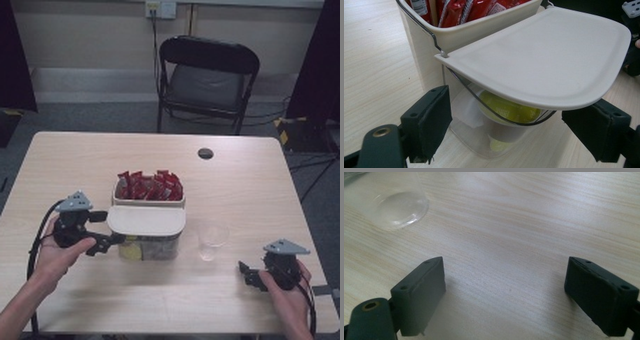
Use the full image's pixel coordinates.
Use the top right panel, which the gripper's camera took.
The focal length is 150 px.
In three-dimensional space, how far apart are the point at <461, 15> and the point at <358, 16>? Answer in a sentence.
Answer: It comes to 30.4 centimeters.
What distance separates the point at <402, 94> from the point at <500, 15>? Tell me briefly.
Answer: Straight line: 17.2 centimeters.
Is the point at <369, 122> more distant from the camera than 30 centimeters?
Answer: no
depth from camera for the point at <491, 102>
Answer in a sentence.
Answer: It's about 12.6 centimeters away.
